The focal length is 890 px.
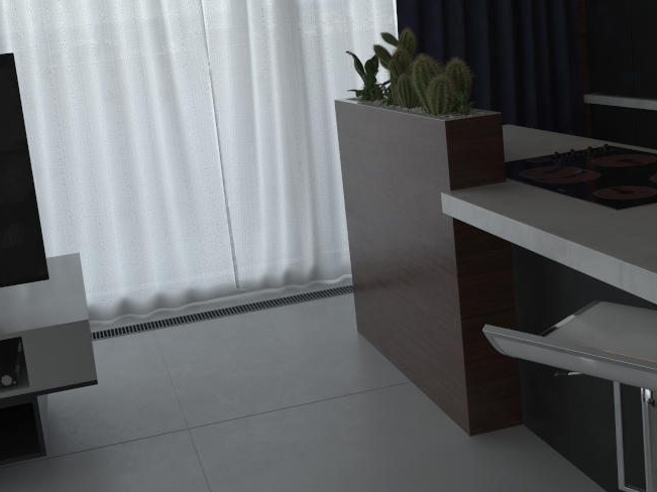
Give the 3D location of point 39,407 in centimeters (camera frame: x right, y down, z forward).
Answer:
(-85, 48, 263)

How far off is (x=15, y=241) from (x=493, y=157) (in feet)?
4.76

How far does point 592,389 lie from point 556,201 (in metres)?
0.50

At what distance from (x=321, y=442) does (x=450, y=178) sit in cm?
92

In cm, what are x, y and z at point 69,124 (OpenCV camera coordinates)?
(-117, -54, 392)

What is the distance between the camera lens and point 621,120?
4.32 metres

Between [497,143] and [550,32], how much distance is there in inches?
85.1

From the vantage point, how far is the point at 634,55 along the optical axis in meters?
4.13

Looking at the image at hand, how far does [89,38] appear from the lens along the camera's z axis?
12.8 feet

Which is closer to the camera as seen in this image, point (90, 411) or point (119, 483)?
point (119, 483)

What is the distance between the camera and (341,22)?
13.6 feet

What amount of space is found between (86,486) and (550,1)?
126 inches

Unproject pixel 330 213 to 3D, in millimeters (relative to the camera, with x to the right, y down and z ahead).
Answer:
(9, -161, 4349)

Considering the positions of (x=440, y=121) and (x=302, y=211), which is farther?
(x=302, y=211)

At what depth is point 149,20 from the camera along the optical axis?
155 inches

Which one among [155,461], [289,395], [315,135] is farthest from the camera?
[315,135]

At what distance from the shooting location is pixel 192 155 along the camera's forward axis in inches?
163

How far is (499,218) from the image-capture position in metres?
2.26

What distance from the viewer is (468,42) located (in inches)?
172

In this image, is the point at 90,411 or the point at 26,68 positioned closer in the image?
the point at 90,411

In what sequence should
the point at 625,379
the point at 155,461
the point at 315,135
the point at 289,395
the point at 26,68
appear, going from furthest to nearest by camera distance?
the point at 315,135
the point at 26,68
the point at 289,395
the point at 155,461
the point at 625,379

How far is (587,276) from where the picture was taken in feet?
7.60

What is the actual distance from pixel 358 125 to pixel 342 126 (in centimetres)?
20
